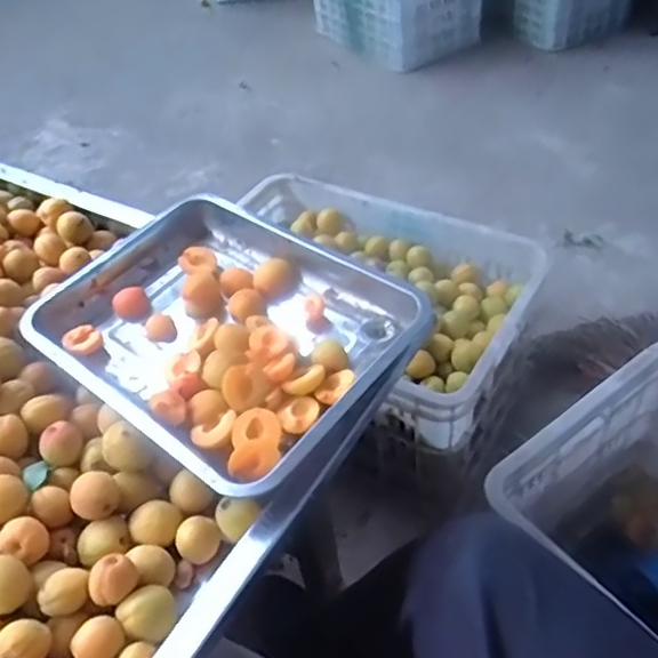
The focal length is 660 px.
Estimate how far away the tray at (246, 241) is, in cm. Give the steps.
Endpoints: (107, 251), (344, 439)
Actual span ~ 29.9 cm
Span in pixels = sqrt((344 - 107)**2 + (439 - 251)**2) = 303 px
Depth = focal length * actual span / span in pixels = 660 * 29.9 / 303 = 65.1 cm
